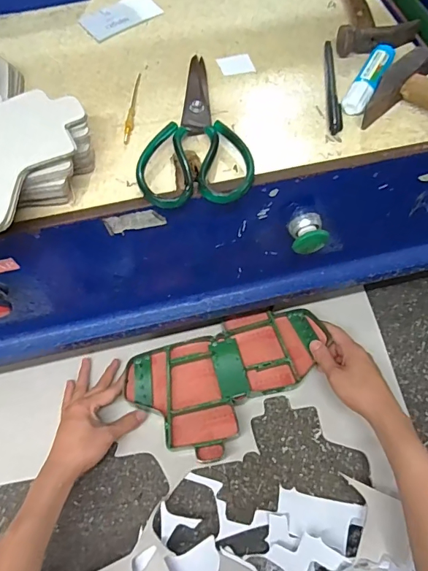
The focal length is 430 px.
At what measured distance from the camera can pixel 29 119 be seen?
0.371 meters

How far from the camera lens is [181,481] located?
1.853 feet

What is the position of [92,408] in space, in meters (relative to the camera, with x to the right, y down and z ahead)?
(-0.158, 0.159, 0.555)

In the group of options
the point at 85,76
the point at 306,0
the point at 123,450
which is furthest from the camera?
the point at 123,450

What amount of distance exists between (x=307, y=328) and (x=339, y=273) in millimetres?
109

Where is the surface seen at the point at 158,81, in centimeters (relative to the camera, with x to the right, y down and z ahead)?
(-5.9, -22.0, 46.2)

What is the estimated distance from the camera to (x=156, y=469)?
576 mm

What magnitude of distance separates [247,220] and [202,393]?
27.9 centimetres

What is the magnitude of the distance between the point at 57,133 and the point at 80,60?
18.2 centimetres

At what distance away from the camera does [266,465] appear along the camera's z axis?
57.4 centimetres

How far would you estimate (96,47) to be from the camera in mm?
493

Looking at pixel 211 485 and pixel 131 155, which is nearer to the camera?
pixel 131 155

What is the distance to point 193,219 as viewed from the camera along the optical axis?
1.320ft

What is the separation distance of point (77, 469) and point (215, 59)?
498 mm

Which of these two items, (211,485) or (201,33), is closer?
(201,33)

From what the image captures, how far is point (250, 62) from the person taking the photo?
472 mm

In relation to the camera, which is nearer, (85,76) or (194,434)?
(85,76)

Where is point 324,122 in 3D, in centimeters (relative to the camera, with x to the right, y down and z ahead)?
(10.9, -16.1, 42.4)

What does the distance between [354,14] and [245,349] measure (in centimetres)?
43.7

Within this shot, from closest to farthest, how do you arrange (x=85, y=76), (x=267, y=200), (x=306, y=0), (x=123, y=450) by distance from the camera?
(x=267, y=200)
(x=85, y=76)
(x=306, y=0)
(x=123, y=450)

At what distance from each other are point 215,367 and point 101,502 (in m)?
0.229

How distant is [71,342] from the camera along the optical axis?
0.529 m

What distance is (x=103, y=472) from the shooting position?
1.887 ft
